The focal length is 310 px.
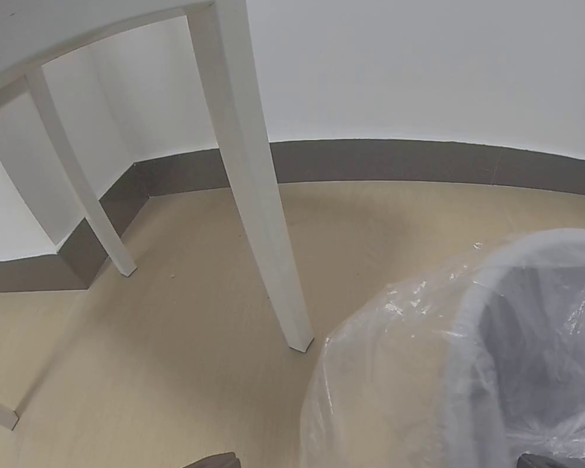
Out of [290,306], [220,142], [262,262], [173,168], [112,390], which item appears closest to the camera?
[220,142]

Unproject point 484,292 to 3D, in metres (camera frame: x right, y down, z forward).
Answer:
(0.086, 0.024, 0.118)

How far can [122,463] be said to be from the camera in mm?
290

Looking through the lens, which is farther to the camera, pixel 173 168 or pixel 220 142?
pixel 173 168

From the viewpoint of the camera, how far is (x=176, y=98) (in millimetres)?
604

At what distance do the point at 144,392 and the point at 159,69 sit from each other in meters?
0.56

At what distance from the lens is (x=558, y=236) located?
0.13 metres

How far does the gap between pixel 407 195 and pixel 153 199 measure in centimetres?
58.3

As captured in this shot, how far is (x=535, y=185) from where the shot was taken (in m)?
0.56

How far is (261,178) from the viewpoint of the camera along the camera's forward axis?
0.23m

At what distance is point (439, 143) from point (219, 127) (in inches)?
19.99

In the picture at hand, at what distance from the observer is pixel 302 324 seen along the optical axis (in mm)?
339

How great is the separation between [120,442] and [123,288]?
0.27m

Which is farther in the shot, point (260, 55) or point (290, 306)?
point (260, 55)

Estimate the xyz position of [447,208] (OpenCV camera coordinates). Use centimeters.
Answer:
(29.4, -6.0, 54.4)

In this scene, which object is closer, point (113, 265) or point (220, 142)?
point (220, 142)

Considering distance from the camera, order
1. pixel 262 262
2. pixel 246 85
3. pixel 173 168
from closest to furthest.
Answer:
pixel 246 85 → pixel 262 262 → pixel 173 168

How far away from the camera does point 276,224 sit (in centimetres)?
25.9

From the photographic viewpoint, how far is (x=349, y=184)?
0.65 meters

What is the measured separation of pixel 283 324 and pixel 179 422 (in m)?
0.18

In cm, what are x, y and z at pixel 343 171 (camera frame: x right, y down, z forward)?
(10.3, -13.5, 64.6)

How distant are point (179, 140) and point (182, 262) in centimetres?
27.9

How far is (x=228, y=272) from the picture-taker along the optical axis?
50.1cm
